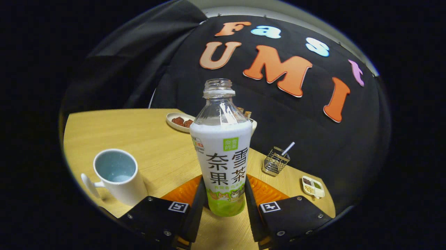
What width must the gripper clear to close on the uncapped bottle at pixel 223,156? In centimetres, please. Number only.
4.7
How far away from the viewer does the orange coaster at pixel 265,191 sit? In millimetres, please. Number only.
95
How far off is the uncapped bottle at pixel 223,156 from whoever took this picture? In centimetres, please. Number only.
8.8
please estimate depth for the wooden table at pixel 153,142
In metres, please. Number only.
0.278
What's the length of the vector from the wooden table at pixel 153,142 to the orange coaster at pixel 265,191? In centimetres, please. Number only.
30.8
